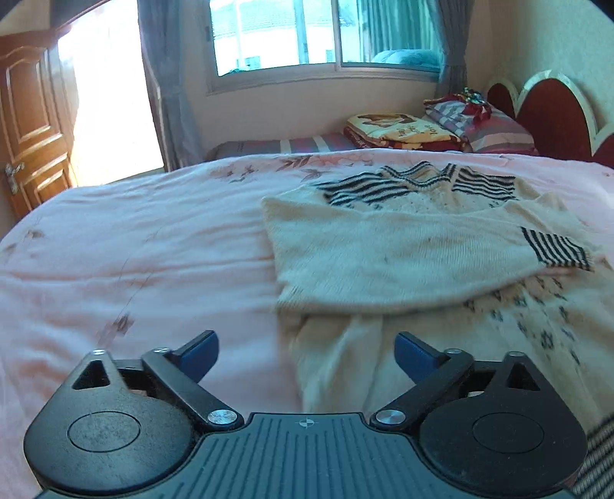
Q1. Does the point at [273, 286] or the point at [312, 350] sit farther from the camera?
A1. The point at [273, 286] is the more distant one.

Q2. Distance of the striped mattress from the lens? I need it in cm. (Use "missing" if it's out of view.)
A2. That's 157.4 cm.

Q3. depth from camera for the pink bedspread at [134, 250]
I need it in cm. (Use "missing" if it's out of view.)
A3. About 30.6 cm.

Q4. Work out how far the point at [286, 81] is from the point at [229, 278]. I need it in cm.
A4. Approximately 170.6 cm.

